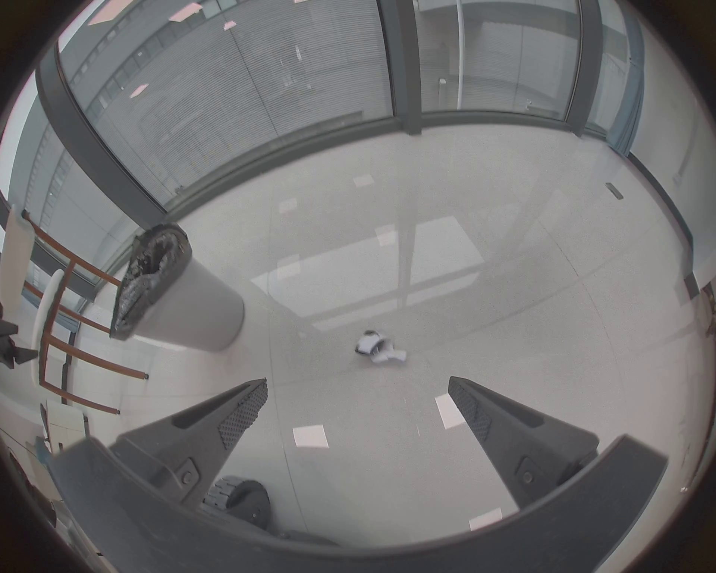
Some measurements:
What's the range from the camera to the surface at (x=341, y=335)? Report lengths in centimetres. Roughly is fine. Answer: 37 centimetres.
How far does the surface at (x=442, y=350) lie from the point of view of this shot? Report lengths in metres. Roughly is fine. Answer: 0.32 metres.
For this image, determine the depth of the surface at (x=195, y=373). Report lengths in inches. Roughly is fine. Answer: 15 inches.
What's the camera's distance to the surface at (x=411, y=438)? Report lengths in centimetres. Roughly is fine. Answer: 27 centimetres.
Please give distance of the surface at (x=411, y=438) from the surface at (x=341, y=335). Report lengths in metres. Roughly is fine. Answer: 0.23 metres.
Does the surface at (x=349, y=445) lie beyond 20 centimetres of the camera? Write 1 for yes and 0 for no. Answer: 1
